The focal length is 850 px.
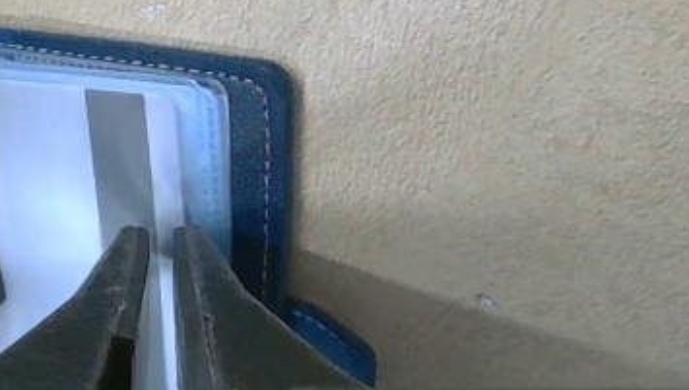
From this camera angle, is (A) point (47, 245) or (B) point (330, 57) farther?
(A) point (47, 245)

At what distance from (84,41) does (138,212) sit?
0.03 m

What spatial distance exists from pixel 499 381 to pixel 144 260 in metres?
0.06

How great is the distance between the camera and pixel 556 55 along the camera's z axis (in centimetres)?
11.8

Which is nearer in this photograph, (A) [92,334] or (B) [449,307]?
(A) [92,334]

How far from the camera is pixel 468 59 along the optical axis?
0.403ft

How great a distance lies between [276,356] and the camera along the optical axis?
89 millimetres

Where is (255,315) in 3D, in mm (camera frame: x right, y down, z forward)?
(-11, 14, 102)

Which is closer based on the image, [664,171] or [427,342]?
[664,171]

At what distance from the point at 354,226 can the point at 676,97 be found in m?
0.05

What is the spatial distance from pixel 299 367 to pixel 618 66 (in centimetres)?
5.9

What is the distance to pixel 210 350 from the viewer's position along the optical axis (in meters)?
0.09

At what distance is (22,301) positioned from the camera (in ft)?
0.58

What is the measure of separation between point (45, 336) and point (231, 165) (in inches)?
2.41

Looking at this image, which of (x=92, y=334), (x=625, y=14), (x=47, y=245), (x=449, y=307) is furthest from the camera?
(x=47, y=245)

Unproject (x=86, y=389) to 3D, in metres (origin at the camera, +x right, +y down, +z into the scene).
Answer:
(-0.024, 0.018, 0.075)

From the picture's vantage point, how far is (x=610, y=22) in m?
0.11

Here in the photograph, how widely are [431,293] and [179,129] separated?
51mm

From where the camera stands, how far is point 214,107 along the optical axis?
14.2 centimetres

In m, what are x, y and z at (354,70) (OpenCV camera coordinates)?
(0.001, -0.019, 0.131)

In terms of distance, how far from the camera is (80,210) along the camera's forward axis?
16.1 centimetres

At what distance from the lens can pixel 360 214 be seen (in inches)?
5.50

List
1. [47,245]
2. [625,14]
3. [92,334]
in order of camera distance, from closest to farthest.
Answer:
[92,334], [625,14], [47,245]
